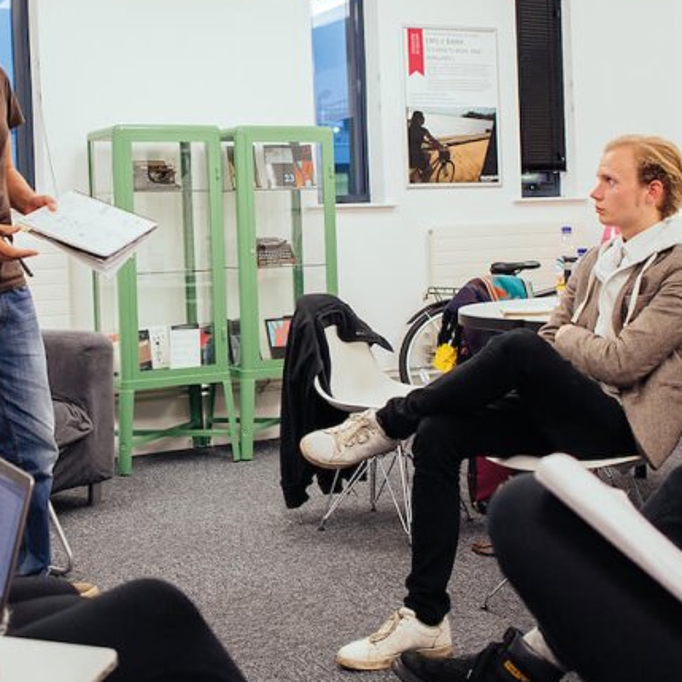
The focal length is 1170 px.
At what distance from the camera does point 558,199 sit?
657 centimetres

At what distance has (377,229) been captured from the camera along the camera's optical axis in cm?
605

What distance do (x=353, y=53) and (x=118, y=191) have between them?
172 cm

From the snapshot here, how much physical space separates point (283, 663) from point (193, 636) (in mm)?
1413

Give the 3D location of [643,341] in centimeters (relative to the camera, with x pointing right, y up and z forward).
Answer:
(68, 0, 268)

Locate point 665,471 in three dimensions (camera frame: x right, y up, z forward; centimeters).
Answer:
(129, -51, 478)

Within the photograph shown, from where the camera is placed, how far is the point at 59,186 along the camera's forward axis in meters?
5.24

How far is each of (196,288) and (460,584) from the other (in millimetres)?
2517

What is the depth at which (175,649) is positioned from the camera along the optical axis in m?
1.34

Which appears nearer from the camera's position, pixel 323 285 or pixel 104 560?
pixel 104 560

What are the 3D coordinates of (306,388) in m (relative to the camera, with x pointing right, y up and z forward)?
(-0.11, -0.15, 3.77)

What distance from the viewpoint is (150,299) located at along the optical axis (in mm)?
5336

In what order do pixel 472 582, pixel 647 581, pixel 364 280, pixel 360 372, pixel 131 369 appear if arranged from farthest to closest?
pixel 364 280 → pixel 131 369 → pixel 360 372 → pixel 472 582 → pixel 647 581

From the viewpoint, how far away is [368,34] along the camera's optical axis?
6039 mm

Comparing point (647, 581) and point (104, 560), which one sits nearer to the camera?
point (647, 581)

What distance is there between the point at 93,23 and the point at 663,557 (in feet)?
15.5

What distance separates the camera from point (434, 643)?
2596 mm

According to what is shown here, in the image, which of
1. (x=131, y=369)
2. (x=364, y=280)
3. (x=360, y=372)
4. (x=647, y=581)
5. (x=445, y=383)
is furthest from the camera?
(x=364, y=280)

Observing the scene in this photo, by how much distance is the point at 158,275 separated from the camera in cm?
535

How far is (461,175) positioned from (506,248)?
460 mm

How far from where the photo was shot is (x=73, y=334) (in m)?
4.38

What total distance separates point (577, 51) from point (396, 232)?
157 cm

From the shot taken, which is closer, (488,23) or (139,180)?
(139,180)
